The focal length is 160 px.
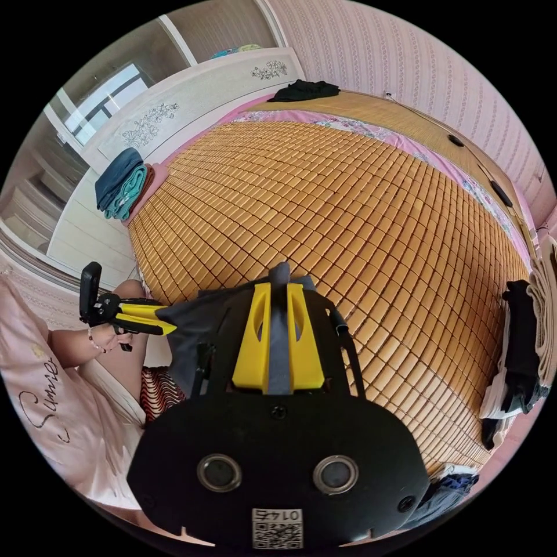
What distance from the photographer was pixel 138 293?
35.2 cm

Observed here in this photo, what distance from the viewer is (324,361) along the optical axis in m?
0.07

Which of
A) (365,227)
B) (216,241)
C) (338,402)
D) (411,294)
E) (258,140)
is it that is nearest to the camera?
(338,402)

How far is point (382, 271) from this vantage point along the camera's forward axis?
8.96 inches

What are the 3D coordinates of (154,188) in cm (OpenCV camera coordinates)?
(-53.4, -40.3, 49.6)

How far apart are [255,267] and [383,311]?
0.22m

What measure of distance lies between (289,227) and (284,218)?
0.95 inches

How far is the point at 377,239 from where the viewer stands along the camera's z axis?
0.806 feet

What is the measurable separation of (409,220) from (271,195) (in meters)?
0.29

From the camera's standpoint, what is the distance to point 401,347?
186 mm

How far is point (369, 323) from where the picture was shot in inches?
8.20

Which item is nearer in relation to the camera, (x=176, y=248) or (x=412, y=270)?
(x=412, y=270)

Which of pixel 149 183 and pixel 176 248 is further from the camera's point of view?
pixel 149 183

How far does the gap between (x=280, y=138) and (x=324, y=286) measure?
0.53 meters

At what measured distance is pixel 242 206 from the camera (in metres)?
0.34

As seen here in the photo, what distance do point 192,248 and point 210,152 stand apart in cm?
49.2

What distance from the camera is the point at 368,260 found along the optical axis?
0.24 metres

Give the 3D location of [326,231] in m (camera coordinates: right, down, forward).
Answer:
(0.084, -0.094, 0.273)

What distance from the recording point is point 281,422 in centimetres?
4.0

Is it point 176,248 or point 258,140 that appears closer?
point 176,248

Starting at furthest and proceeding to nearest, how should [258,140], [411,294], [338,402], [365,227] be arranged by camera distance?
[258,140] > [365,227] > [411,294] > [338,402]

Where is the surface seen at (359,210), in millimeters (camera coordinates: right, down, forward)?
(152, -139, 271)

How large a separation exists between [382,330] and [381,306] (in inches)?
1.41
